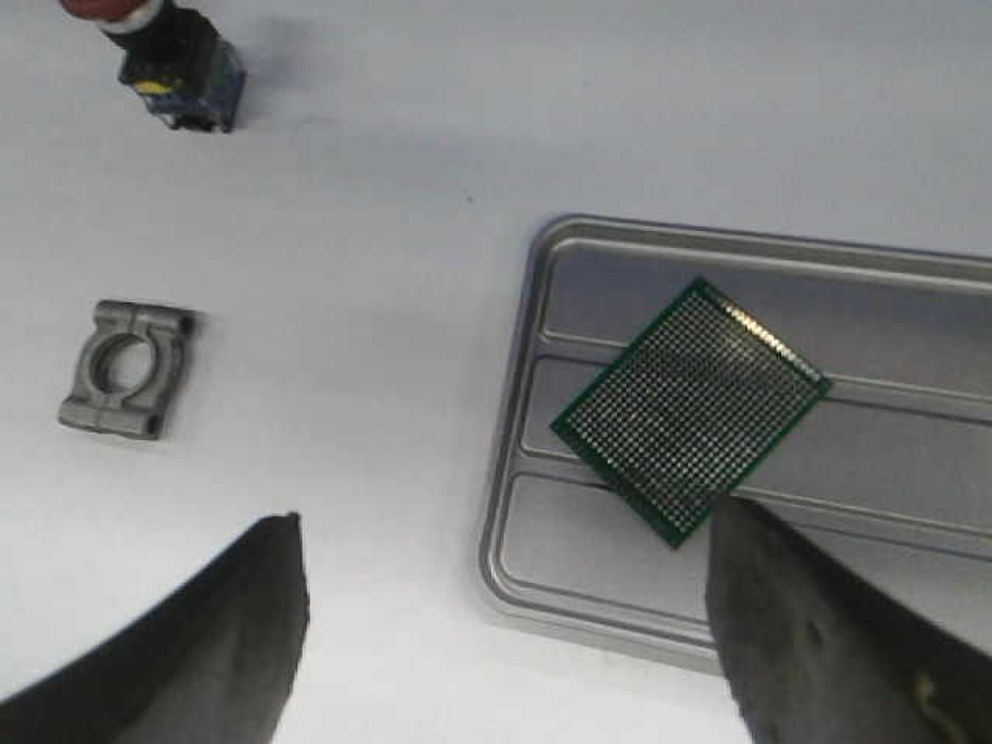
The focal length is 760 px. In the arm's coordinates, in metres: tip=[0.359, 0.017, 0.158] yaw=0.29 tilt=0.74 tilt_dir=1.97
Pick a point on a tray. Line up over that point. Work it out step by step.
Tray: pixel (884, 473)
Going straight down, the gripper lands at: (552, 613)
Offset right in the image ~ 0.112 m
Offset up in the image ~ 0.043 m
Image right, in the arm's axes = (cos(yaw), sin(yaw)) = (cos(0.29), sin(0.29)) = (0.958, 0.286)
Image up, in the arm's axes = (-sin(yaw), cos(yaw)) = (-0.286, 0.958)
Move = offset right * image right + offset up * image up = 0.112 * (0.958, 0.286) + 0.043 * (-0.286, 0.958) = (0.095, 0.073) m
Target = tip + move = (0.359, 0.017) + (0.095, 0.073) = (0.454, 0.090) m
Distance to move = sqrt(0.095**2 + 0.073**2) = 0.120 m
Lined up before the move (within 0.02 m)? 0.120 >= 0.02, so no
